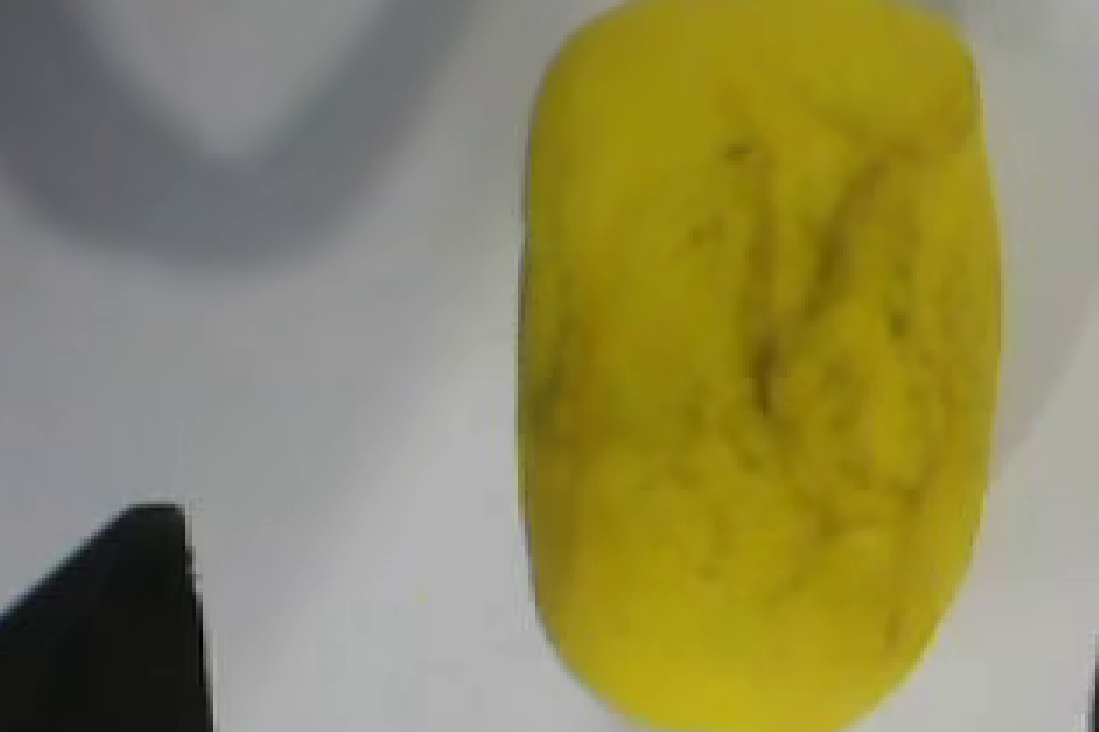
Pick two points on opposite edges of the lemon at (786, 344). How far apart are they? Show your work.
Actual span ≈ 4.0 cm
Edge pixels: (523, 331), (998, 356)
Apparent span = √((998 - 523)² + (356 - 331)²) = 476 px
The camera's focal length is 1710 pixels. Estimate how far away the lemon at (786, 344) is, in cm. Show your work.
Distance from the camera = focal length · actual span / apparent span = 1710 · 4.0 / 476 = 14.4 cm
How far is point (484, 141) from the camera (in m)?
0.186
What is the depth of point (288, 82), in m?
0.191
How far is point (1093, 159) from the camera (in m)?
0.170
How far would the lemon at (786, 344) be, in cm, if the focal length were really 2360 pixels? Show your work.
Distance from the camera = focal length · actual span / apparent span = 2360 · 4.0 / 476 = 19.8 cm
